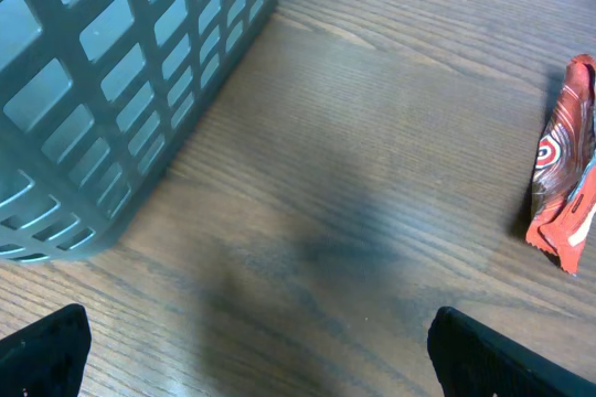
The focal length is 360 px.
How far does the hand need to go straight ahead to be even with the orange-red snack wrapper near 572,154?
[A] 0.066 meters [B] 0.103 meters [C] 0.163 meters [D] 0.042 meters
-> C
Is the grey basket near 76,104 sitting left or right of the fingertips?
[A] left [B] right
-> A
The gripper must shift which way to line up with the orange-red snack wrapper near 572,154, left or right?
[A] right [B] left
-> A
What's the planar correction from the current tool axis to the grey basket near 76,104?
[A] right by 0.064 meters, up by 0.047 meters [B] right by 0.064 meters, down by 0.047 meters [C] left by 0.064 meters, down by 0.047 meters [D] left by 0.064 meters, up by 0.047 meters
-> D
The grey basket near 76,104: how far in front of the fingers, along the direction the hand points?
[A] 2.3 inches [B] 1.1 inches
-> A
